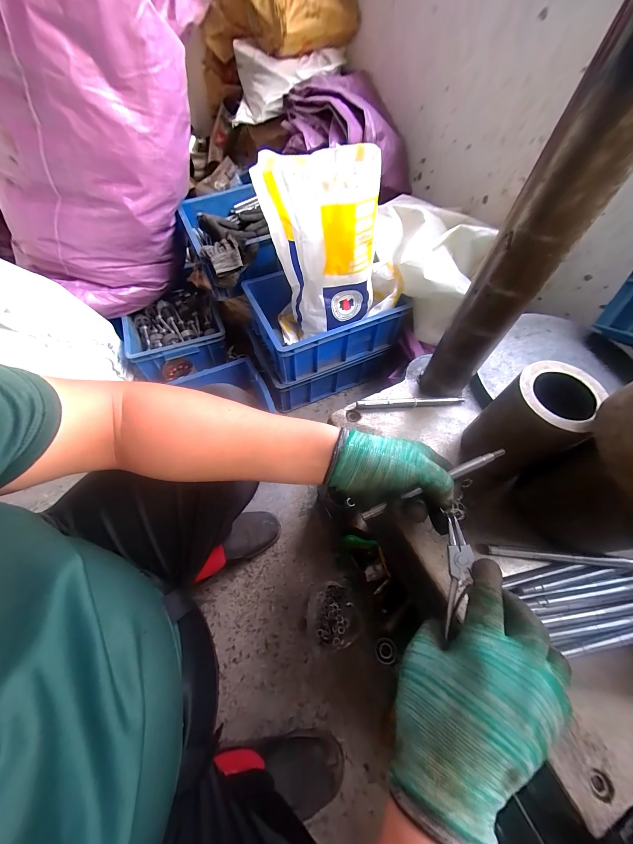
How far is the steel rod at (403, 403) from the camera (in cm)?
44.3
